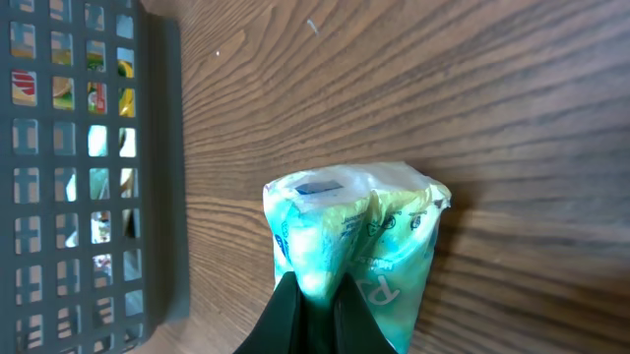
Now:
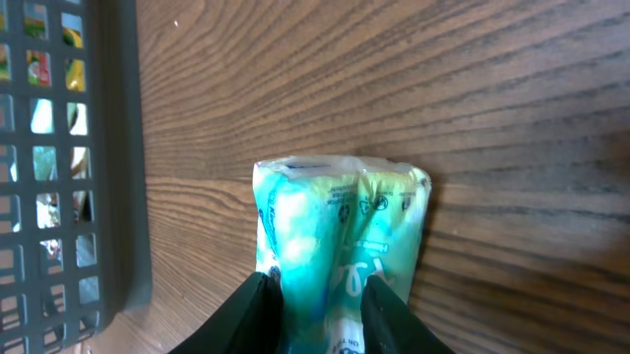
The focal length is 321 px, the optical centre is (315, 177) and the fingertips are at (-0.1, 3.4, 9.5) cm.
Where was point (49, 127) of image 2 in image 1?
[103, 150]
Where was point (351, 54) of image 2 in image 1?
[389, 85]
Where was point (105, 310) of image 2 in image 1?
[148, 322]
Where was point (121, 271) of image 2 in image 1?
[162, 286]
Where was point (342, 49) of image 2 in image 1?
[379, 80]
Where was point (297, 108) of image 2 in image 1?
[335, 135]
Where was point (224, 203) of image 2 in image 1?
[262, 223]
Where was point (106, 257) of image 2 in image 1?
[149, 271]
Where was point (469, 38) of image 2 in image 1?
[507, 72]
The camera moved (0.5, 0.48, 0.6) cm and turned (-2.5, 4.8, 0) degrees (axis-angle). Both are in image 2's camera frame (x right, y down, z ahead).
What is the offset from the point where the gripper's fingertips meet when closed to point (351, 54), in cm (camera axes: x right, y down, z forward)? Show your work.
In image 1: (389, 85)
Lens distortion: small
Without the rotation = (389, 85) rotated by (2.5, -4.8, 0) degrees = (362, 71)
Parallax in y = 71 - 54 = 17 px
Pixels from centre = 71 - 177 = -106 px
Depth = (focal length · move down - pixels from centre · move ahead) / parallax = (321 · 0.48 - (-106) · 0.6) / 17 = (154.08 - (-63.6)) / 17 = 217.68 / 17 = 12.8 cm
Right of the camera = (x - centre x) · depth / focal length = (351 - 315) · 12.8 / 321 = 1.4 cm
Down from the camera = (y - centre y) · depth / focal length = (54 - 177) · 12.8 / 321 = -4.9 cm
Offset = (right, down, depth) - fingertips = (1.4, -4.9, 12.8) - (-0.1, 3.4, 9.5) = (1.5, -8.3, 3.3) cm
Would the fingertips close on that exact spot? no
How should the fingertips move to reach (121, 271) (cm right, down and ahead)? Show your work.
In image 1: (162, 286)
Lens distortion: small
Without the rotation = (162, 286) rotated by (2.5, -4.8, 0) degrees = (130, 275)
Parallax in x = 130 - 121 = 9 px, too small to triangulate
Depth ≈ 28.6 cm
Right of the camera ≈ -17.5 cm
Down from the camera ≈ 8.5 cm
Offset = (right, down, depth) - fingertips = (-17.5, 8.5, 28.6) - (-0.1, 3.4, 9.5) = (-17.4, 5.1, 19.1) cm
Would the fingertips close on that exact spot? no
